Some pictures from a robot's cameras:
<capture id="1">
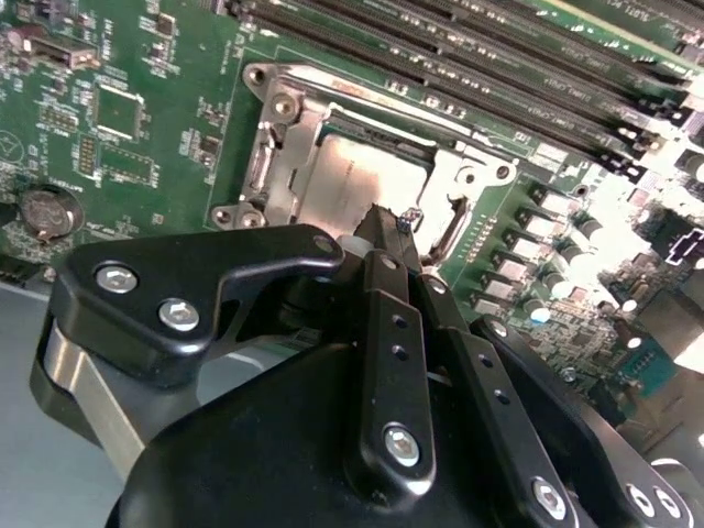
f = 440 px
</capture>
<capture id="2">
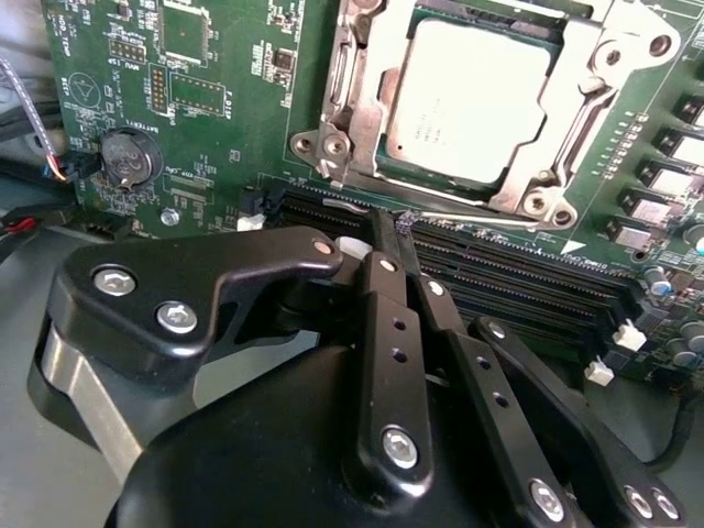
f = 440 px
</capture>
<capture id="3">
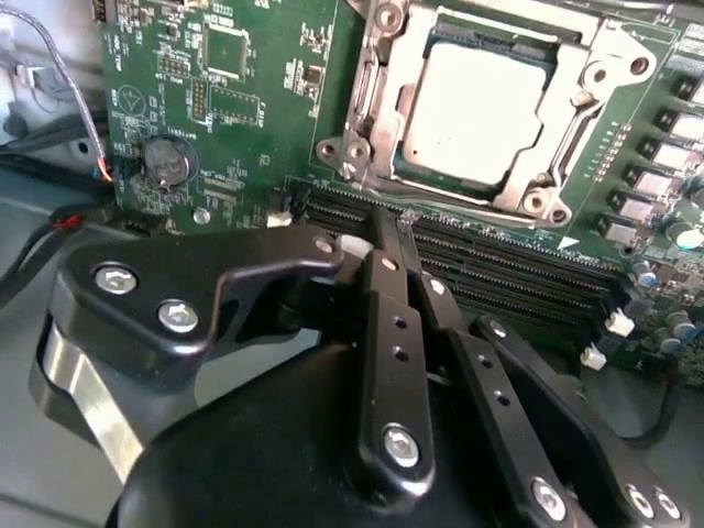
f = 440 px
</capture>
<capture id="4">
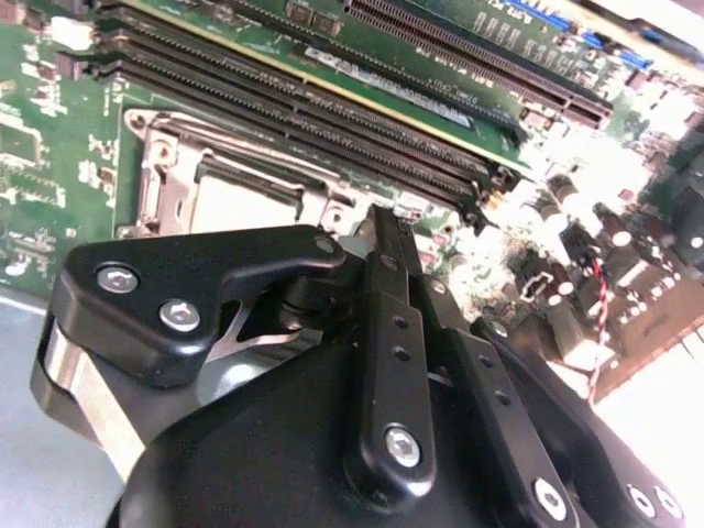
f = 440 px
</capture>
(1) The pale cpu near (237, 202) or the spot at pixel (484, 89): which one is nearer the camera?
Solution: The spot at pixel (484, 89)
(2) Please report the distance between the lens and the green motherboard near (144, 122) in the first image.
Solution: 6.2 in
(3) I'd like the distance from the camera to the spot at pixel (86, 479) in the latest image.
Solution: 6.9 in
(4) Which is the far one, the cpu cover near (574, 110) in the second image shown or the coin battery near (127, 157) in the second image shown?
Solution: The coin battery
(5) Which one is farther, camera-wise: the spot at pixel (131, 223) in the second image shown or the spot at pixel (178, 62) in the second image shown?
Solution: The spot at pixel (131, 223) in the second image shown
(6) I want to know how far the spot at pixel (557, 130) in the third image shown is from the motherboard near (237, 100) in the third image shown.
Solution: 4.7 in
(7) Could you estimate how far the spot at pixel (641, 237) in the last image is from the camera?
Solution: 6.7 in
